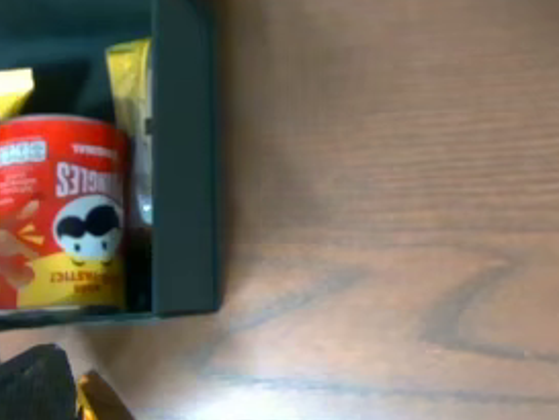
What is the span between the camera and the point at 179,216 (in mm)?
358

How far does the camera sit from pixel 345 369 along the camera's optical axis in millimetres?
373

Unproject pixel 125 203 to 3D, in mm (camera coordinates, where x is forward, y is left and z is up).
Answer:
(390, 84, 4)

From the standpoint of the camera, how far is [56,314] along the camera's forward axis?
35.6 cm

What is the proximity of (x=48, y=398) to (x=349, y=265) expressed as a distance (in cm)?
28.9

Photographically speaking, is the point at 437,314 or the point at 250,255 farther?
the point at 250,255

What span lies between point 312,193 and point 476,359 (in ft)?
0.426

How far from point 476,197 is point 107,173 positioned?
20.2 cm

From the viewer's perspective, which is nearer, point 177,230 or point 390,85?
point 177,230

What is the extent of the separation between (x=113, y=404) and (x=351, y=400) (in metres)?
0.135

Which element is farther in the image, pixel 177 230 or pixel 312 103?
pixel 312 103

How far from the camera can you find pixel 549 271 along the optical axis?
1.150 ft

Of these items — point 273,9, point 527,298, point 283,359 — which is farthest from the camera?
point 273,9

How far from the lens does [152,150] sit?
0.333m

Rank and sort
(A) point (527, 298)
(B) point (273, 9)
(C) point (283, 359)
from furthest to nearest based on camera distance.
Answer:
(B) point (273, 9) → (C) point (283, 359) → (A) point (527, 298)

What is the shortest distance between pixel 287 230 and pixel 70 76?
6.67 inches

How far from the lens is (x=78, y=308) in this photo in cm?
36.0

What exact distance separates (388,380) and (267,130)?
159 mm

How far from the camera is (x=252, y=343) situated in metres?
0.388

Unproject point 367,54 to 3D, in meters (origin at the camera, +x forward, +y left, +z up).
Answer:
(0.390, -0.053, 0.093)

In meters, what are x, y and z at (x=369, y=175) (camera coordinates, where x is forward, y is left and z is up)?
(0.382, -0.053, 0.020)

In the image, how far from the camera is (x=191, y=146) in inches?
14.86

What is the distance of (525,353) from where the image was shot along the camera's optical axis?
0.349m
